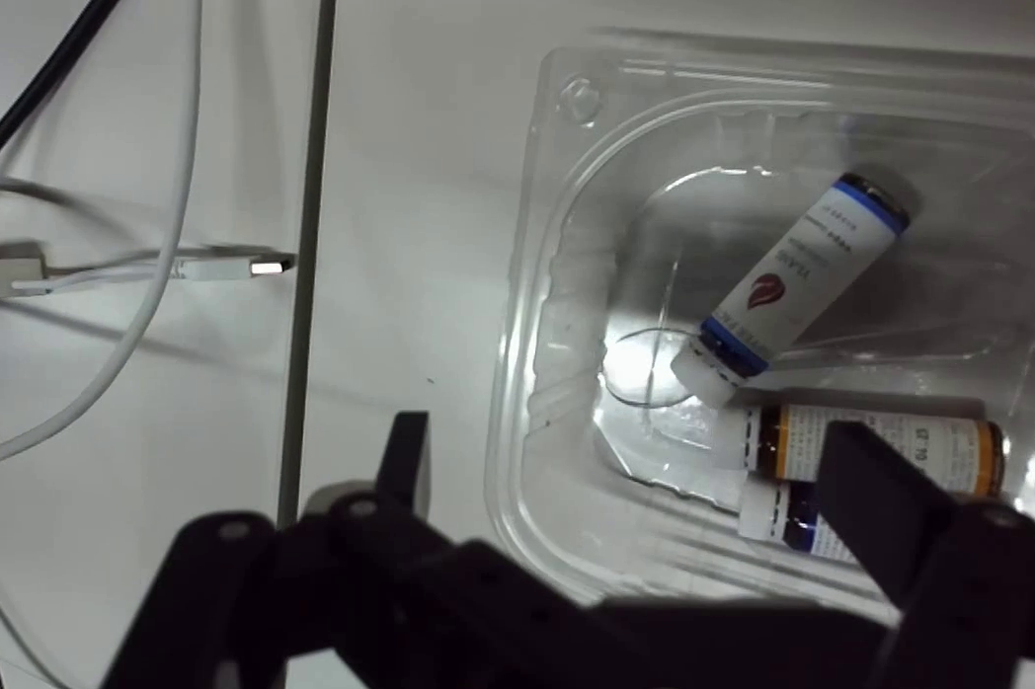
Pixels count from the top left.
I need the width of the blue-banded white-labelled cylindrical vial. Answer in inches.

I'd put it at 0.9 in.

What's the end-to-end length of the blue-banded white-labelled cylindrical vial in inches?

Approximately 3.1 in.

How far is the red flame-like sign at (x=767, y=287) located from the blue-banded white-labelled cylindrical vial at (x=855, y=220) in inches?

They're about 1.2 in apart.

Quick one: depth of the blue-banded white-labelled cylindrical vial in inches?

The depth is 8.0 in.

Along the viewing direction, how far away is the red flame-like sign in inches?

It's 8.5 in away.

